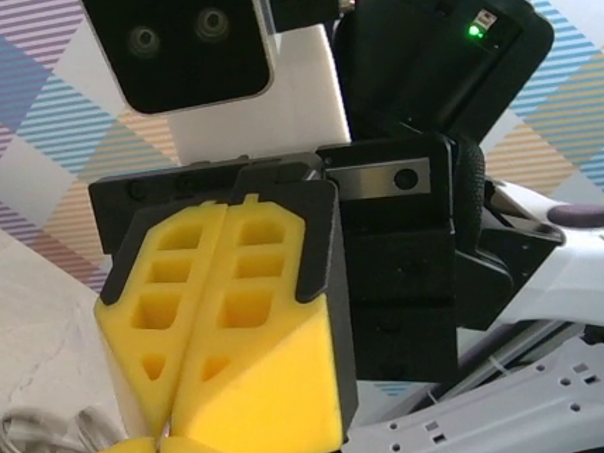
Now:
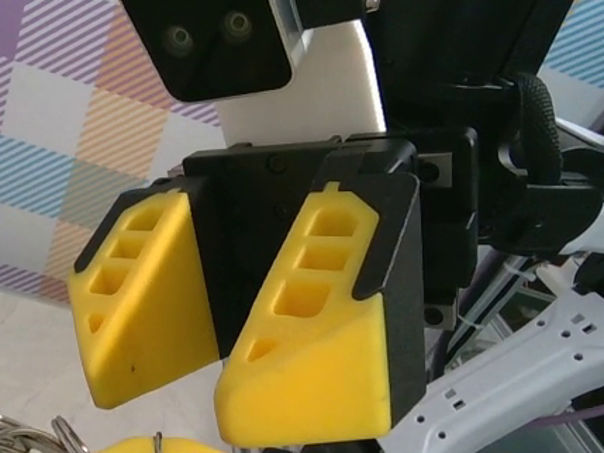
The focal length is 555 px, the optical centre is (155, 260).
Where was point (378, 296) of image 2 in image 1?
moved
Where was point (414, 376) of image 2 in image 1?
moved
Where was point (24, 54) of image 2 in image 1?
hidden
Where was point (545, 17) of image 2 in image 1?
moved
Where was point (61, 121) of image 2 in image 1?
hidden
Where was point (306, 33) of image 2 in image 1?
moved
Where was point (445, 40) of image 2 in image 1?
moved
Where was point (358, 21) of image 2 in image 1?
moved
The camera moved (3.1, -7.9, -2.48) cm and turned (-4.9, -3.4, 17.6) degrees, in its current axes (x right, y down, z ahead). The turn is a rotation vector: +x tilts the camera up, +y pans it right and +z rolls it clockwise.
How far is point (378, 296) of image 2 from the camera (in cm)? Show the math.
In image 1: it moved, so can't triangulate
Depth ≈ 10.5 cm
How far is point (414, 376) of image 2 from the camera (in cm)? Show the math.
In image 1: it moved, so can't triangulate
Depth ≈ 12.2 cm
